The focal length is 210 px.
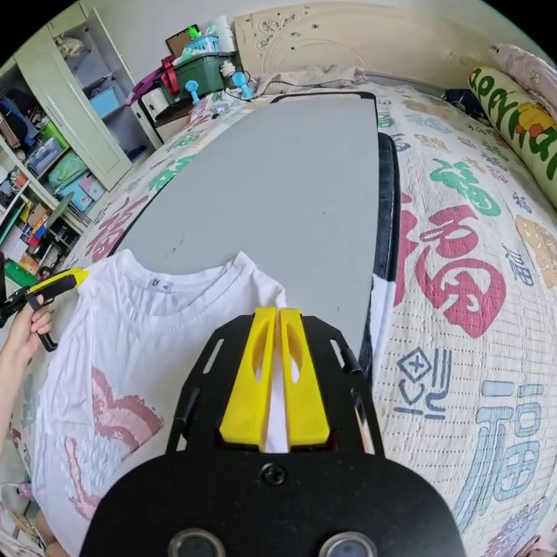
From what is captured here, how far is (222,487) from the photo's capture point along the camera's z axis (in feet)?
0.107

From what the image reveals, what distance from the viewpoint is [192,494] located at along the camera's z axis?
0.098 feet

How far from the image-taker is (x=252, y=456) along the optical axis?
0.135 ft

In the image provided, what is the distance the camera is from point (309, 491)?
3.2cm

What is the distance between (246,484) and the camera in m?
0.034

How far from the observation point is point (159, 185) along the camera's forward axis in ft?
2.093
